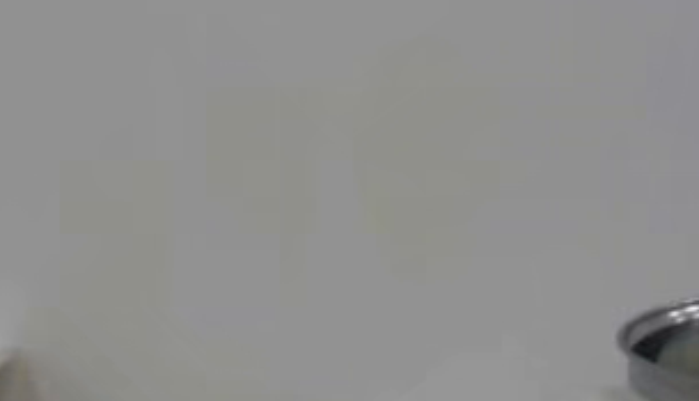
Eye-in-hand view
From the viewpoint of this photo, the spot at pixel (551, 328) is 29.5 inches away.
distance from the spot at pixel (505, 266) to the spot at pixel (35, 69) is roughly 19.4 inches
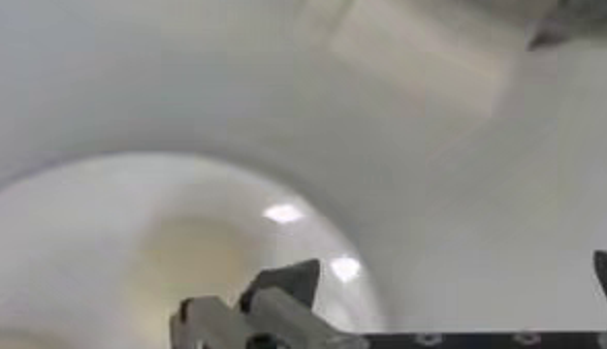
From the viewpoint of this photo, the spot at pixel (397, 184) is 19.2 inches away.
distance from the spot at pixel (533, 96) to the spot at pixel (341, 62) is roughly 6.0 inches
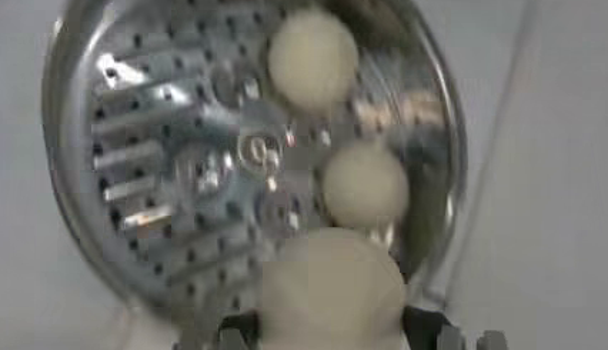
From the viewpoint of this photo, the spot at pixel (554, 79) is 26.1 inches away.
distance from the spot at pixel (287, 87) to the spot at pixel (561, 213) is roughly 15.0 inches
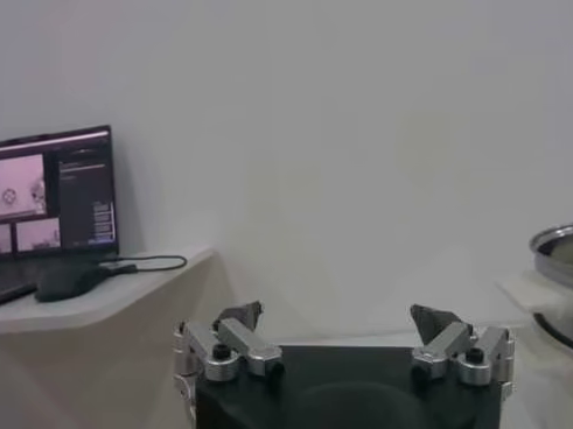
From the viewpoint of this photo, the spot at pixel (501, 188) is 25.8 inches away.
distance from the spot at pixel (388, 300) to the spot at pixel (501, 188) is roughly 11.5 inches
